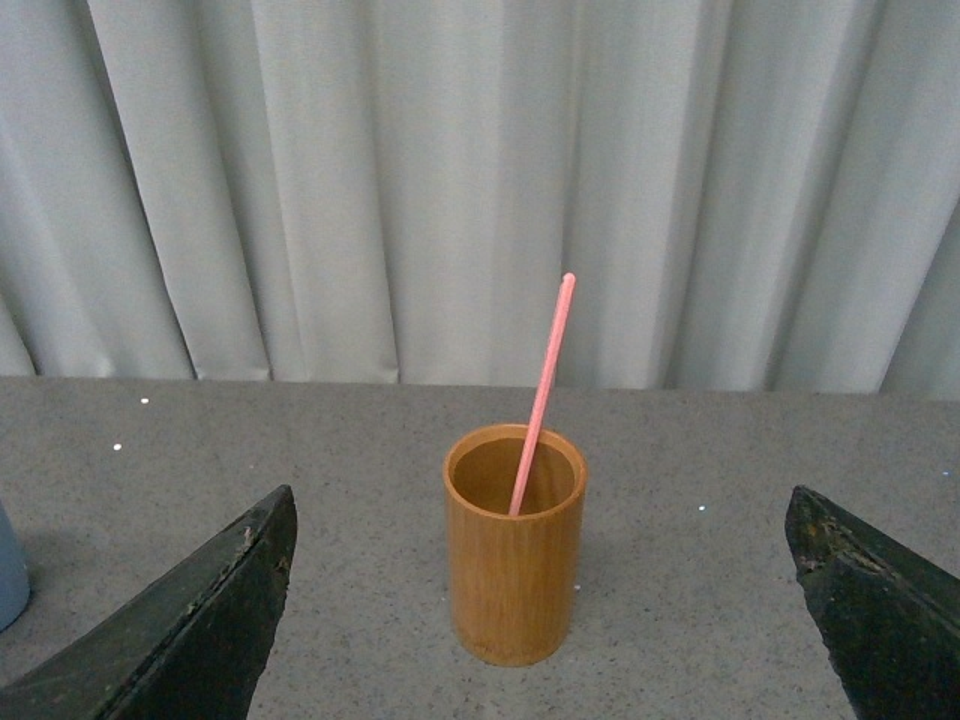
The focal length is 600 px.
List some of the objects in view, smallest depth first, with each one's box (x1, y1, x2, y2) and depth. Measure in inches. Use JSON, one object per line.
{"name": "brown cup", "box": [444, 424, 588, 666], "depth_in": 13.0}
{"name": "pink straw", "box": [508, 273, 576, 516], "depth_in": 14.1}
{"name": "gray curtain", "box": [0, 0, 960, 398], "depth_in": 22.2}

